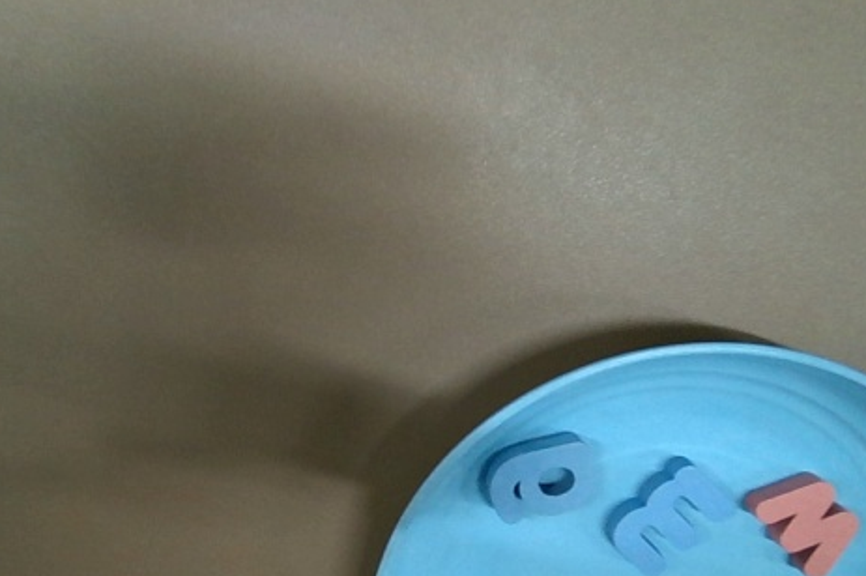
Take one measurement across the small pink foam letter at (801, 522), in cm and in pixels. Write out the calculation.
Real size ≈ 2.3 cm
Edges: (779, 542), (835, 493)
Size in the image = √((835 − 779)² + (542 − 493)²) = 74 px
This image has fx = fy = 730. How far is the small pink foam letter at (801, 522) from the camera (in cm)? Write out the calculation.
Distance from the camera = focal length × real size ÷ size in the image = 730 × 2.3 ÷ 74 = 22.7 cm
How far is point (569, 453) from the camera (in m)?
0.222
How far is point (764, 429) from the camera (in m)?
0.223
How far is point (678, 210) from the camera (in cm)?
21.2
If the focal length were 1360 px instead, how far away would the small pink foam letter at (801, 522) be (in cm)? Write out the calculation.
Distance from the camera = focal length × real size ÷ size in the image = 1360 × 2.3 ÷ 74 = 42.3 cm
